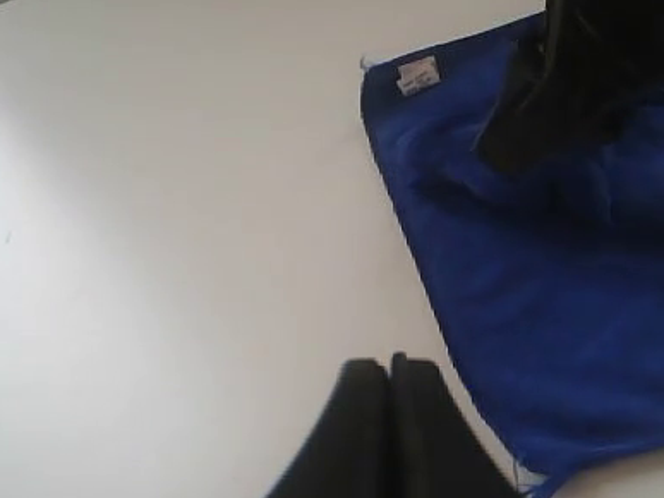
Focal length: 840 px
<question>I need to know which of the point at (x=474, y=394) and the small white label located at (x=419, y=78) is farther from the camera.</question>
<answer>The small white label located at (x=419, y=78) is more distant.</answer>
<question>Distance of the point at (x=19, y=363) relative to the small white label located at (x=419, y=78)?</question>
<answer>That's roughly 28.3cm.</answer>
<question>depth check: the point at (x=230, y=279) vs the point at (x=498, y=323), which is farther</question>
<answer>The point at (x=230, y=279) is deeper.</answer>
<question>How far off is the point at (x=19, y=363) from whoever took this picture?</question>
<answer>Around 48.2cm.</answer>
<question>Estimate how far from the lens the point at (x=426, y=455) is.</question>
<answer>Close to 9.0cm.</answer>
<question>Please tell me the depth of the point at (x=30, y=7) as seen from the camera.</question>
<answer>73.8cm from the camera.</answer>
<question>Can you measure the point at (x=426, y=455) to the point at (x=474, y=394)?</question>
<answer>It comes to 29.6cm.</answer>
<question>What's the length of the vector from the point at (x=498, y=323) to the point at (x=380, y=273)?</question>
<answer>Around 7.5cm.</answer>
